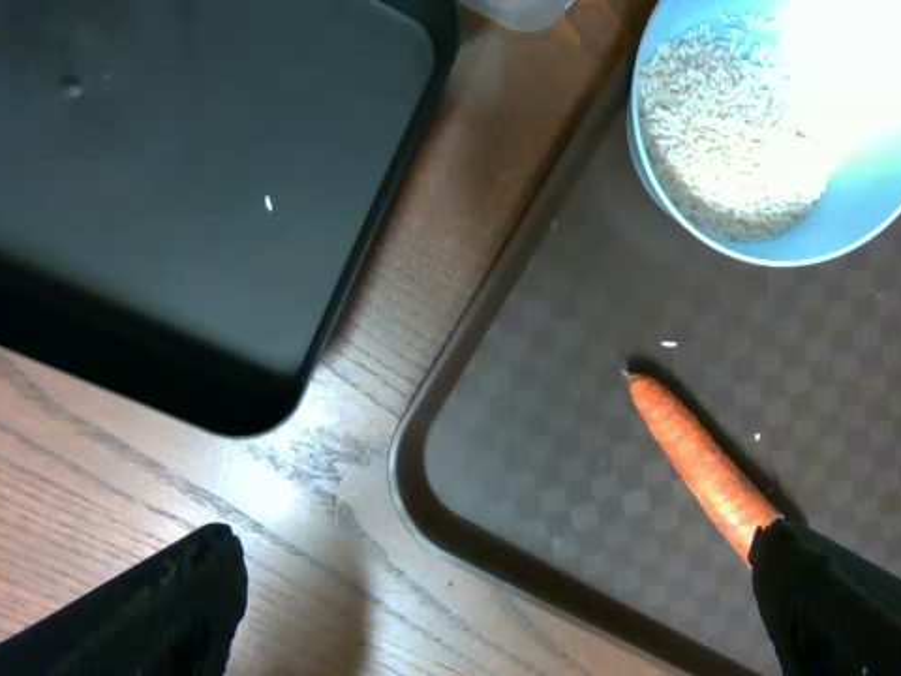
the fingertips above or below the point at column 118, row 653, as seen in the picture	above
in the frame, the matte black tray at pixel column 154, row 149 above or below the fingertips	above
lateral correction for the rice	right
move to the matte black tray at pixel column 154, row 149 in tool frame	13.9 centimeters left; 3.3 centimeters up; 18.5 centimeters forward
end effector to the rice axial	18.8 centimeters
